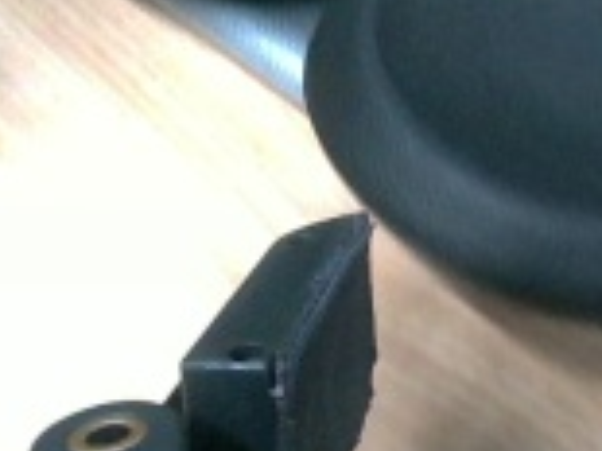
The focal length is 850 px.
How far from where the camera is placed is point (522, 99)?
0.389ft

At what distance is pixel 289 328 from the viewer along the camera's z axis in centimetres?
7.3

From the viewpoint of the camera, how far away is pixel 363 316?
89mm

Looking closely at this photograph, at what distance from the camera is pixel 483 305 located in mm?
134

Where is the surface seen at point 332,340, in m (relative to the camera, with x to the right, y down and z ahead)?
(0.003, 0.011, 0.080)

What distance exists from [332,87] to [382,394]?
0.152 feet

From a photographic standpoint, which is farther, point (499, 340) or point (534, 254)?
point (499, 340)

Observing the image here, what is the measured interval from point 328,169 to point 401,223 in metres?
0.04

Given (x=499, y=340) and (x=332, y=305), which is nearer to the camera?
(x=332, y=305)

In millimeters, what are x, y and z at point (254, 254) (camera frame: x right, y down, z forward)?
(-7, 5, 144)

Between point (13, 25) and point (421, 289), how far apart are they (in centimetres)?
9.7

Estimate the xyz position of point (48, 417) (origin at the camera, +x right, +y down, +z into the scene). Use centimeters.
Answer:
(-3.5, 2.8, 13.2)

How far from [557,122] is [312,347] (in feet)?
0.20

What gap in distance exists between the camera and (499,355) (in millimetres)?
129

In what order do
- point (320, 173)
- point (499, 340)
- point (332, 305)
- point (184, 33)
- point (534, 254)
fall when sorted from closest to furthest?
1. point (332, 305)
2. point (534, 254)
3. point (499, 340)
4. point (320, 173)
5. point (184, 33)

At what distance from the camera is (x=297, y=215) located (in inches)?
5.81

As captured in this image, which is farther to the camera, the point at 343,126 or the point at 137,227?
the point at 137,227

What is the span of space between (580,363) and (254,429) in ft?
0.24

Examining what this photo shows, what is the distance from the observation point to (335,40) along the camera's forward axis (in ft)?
0.42

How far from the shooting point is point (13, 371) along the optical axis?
0.14 m

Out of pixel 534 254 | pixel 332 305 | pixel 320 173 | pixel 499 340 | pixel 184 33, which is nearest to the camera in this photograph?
pixel 332 305

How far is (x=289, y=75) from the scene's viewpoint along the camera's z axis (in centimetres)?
15.7
